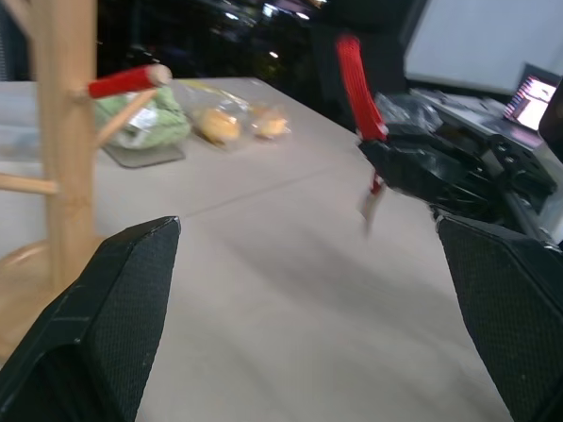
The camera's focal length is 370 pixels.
The z-distance from the camera to the spot at column 306, row 236 is 43.4 cm.
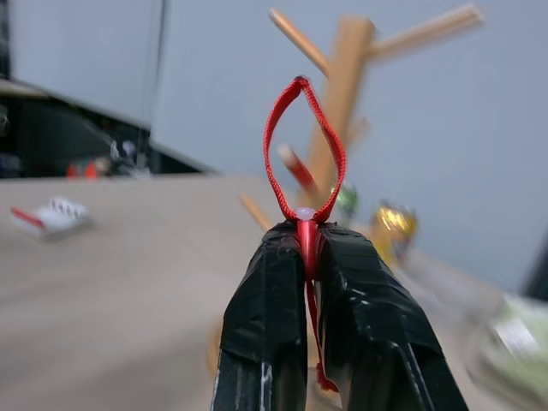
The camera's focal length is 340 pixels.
The z-distance from the camera to the spot at column 267, row 282 is 6.5 cm.
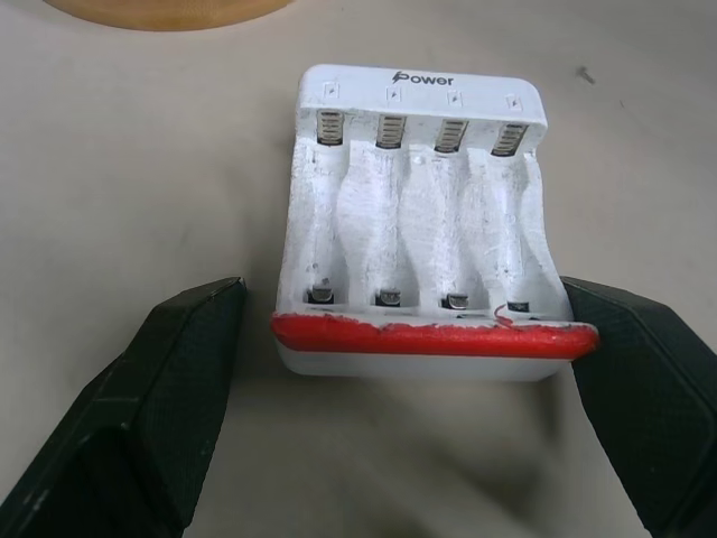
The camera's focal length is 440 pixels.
The z-distance from the camera to the spot at column 168, row 248 is 10.6 cm.
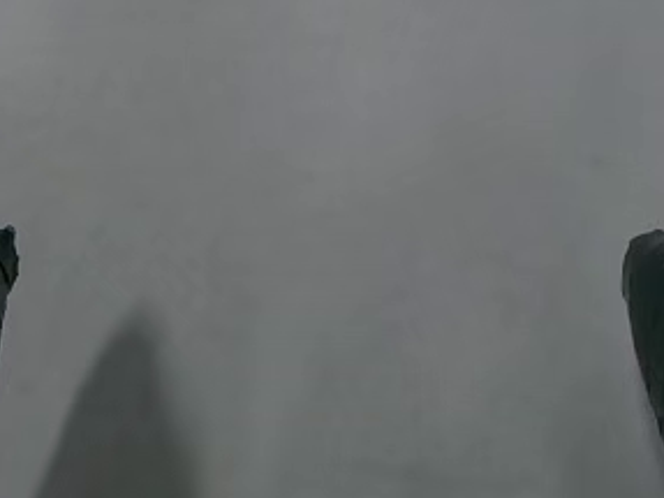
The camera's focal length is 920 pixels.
The z-distance from the camera to the spot at column 77, row 316 is 12.1 cm.
